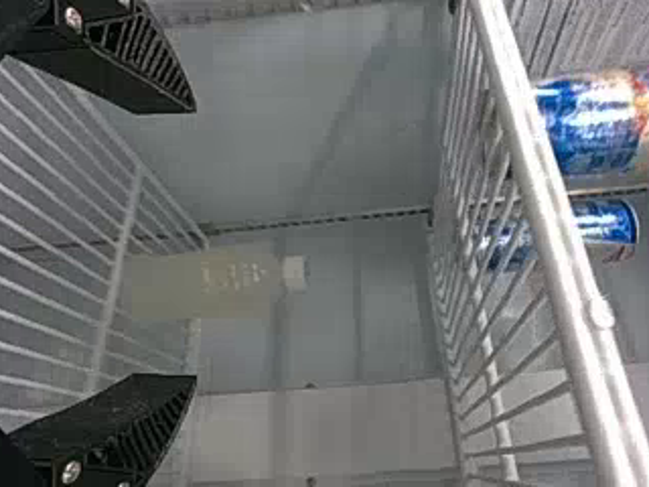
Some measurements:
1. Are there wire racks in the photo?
Yes, there are white wire racks on both sides.
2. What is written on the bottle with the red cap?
The bottle's cap is white, not red.
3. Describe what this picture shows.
A black two-fingered gripper reaches toward a pale bottle lying between white wire racks, with shiny blue cans off to the right.
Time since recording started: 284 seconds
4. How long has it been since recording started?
It has been 284 seconds since recording started.
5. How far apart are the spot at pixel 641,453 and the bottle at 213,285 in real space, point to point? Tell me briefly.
Estimated: 30.6 centimeters.
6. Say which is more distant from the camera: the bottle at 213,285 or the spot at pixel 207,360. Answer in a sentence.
The spot at pixel 207,360 sits farther back.
